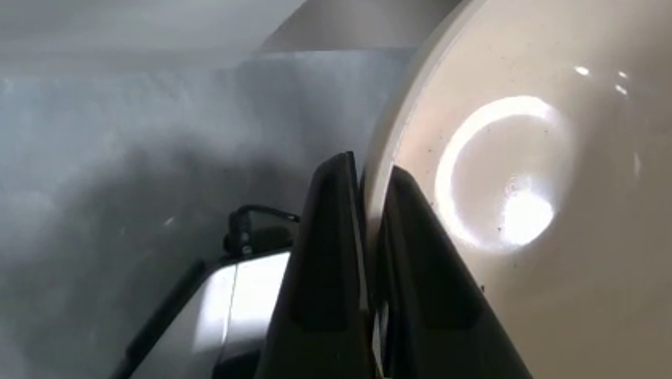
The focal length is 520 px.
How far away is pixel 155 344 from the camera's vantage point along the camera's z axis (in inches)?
20.26

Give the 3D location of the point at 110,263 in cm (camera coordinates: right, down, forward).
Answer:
(-30.9, 10.1, 70.4)

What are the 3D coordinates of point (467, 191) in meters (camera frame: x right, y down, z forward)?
(0.039, 0.001, 0.156)

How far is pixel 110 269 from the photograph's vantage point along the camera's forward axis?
0.705 meters

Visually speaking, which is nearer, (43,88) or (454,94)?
(454,94)

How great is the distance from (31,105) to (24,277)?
0.221 metres

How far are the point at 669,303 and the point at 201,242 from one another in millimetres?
664

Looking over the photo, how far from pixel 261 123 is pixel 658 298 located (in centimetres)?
65.9

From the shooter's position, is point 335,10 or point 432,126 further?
point 335,10

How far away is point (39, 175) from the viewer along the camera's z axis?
653mm

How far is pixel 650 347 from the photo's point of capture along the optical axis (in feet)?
0.506

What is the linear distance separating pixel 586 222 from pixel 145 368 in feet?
1.543

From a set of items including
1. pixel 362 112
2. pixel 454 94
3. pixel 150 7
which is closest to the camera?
pixel 454 94

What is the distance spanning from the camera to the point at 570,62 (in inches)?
5.76

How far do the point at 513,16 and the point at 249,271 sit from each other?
453 millimetres

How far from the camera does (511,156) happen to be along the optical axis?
0.516ft

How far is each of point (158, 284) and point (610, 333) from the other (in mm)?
673

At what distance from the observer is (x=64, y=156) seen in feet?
2.175

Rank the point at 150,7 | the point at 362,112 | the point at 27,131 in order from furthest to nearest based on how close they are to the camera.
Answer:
the point at 362,112 > the point at 27,131 > the point at 150,7

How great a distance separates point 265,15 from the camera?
417 mm

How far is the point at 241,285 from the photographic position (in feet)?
1.763

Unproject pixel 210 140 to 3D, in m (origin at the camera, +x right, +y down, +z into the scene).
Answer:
(-0.179, -0.070, 0.741)
